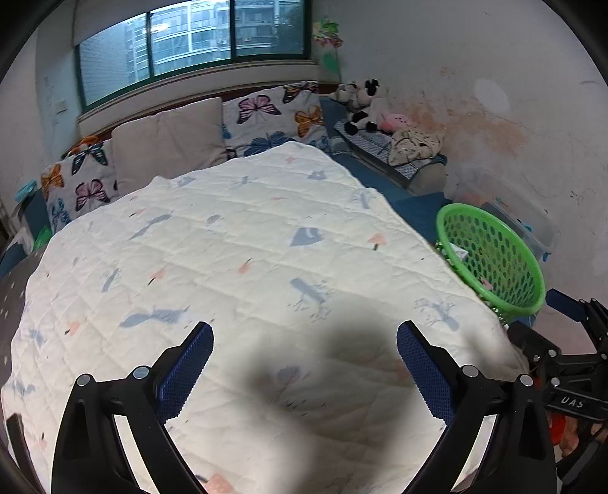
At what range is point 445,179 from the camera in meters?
0.971

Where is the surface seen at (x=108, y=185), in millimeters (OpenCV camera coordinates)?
(-948, -357, 804)

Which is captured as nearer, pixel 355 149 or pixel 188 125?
pixel 188 125

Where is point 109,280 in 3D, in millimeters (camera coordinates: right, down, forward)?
(-297, 34, 266)

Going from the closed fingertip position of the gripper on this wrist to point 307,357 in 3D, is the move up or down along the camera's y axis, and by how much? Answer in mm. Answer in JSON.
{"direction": "down", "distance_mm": 58}

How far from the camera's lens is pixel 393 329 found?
0.224m

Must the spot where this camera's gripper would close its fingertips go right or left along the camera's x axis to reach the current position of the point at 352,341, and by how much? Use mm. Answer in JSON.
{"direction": "right", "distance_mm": 49}

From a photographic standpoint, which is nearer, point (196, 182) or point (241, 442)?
point (241, 442)

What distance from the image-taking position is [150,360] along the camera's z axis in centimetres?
19.3

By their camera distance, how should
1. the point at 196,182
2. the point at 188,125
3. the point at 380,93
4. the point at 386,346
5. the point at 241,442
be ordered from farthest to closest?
the point at 380,93 → the point at 188,125 → the point at 196,182 → the point at 386,346 → the point at 241,442

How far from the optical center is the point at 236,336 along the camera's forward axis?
22.1 cm

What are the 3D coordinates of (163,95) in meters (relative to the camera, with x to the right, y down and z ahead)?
(-1.041, -1.220, 1.195)

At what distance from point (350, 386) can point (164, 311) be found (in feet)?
0.714

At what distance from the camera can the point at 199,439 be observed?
0.145m

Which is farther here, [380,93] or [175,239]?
[380,93]

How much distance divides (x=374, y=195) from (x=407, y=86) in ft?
3.551

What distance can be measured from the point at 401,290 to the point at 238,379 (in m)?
0.202

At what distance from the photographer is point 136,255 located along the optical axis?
30.1cm

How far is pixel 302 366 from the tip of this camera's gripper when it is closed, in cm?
9.6

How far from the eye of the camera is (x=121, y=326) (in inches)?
8.52

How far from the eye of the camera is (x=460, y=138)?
0.807 m

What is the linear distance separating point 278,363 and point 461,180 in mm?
799

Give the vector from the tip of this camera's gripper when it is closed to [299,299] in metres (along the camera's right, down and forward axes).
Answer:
(-0.004, 0.010, 0.122)

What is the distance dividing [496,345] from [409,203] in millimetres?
840

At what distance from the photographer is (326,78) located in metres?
1.497

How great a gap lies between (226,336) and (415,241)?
0.279m

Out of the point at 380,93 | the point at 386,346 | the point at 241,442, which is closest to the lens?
the point at 241,442
